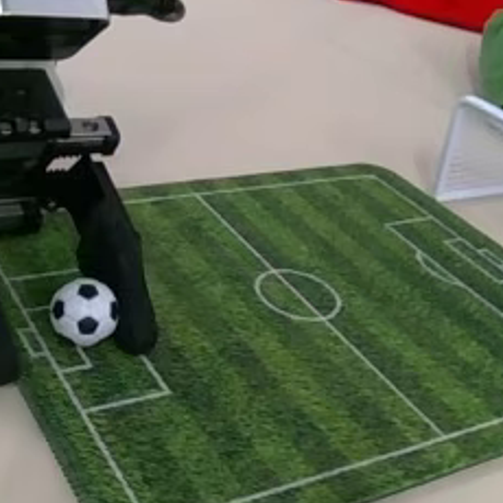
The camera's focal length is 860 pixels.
> For the longest reach from an image edge to the ball, should the arm enter from the right or left edge?
right
> If the ball were pushed to the right in the image, would it end up nearer the photo's centre?
yes
